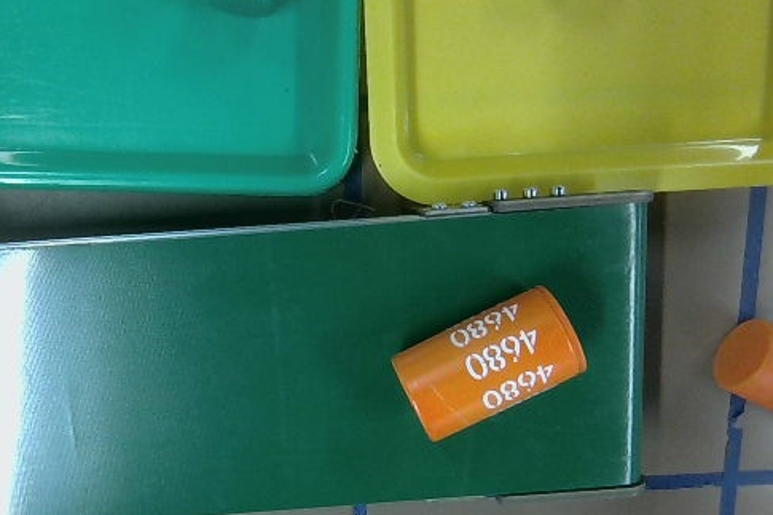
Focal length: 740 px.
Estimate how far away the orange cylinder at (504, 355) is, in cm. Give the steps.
Actual size: about 8.3 cm
Edge pixels: (410, 399), (569, 325)
Apparent size = sqrt((569 - 410)^2 + (399 - 325)^2) = 175 px
Distance = focal length * actual size / apparent size = 740 * 8.3 / 175 = 35.1 cm
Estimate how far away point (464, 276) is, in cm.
37.2
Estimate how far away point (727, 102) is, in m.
0.417
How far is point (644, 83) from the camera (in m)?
0.414
